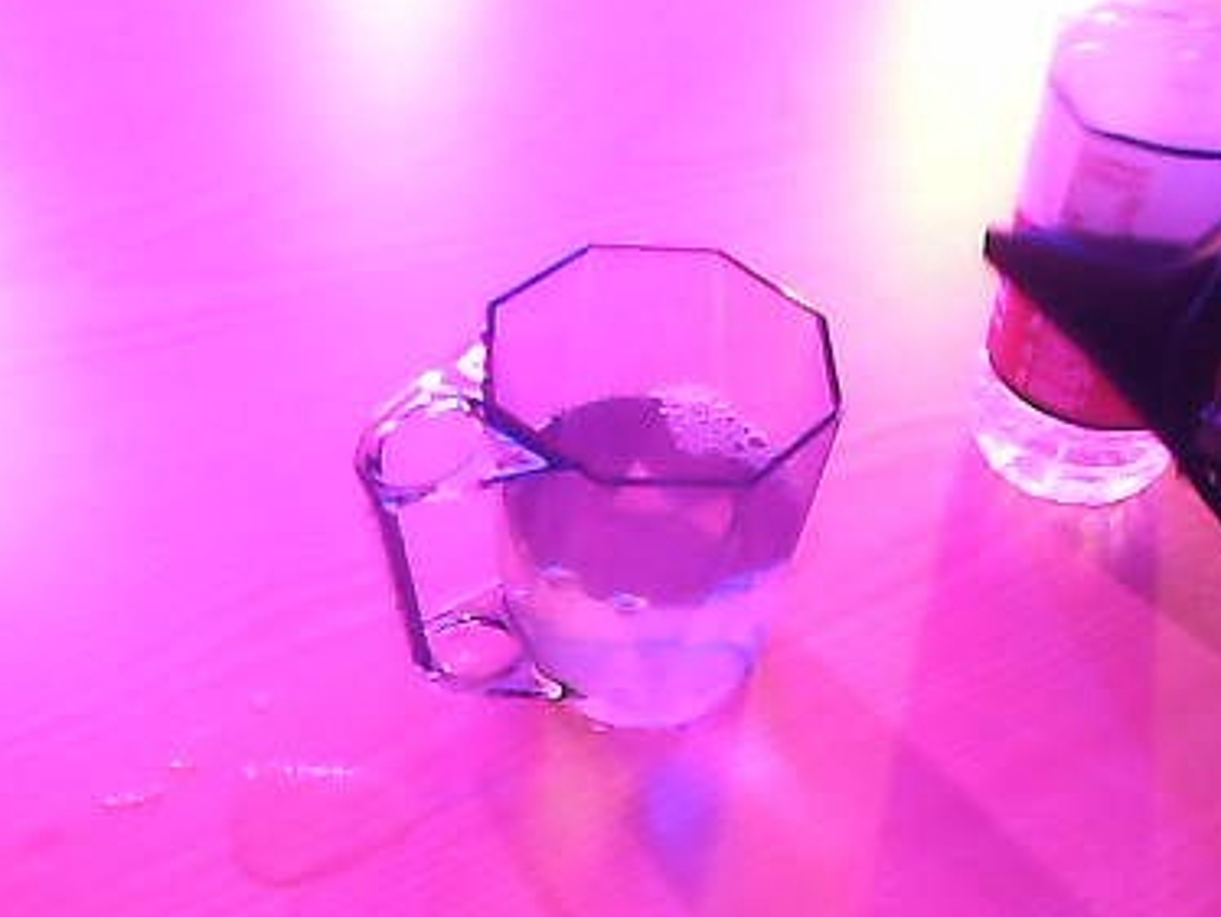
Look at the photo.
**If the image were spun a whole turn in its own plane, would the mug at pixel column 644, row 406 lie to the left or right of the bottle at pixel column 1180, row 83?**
left

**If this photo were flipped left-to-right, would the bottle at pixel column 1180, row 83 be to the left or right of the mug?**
left

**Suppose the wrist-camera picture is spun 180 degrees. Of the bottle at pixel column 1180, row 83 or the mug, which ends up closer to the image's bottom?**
the bottle

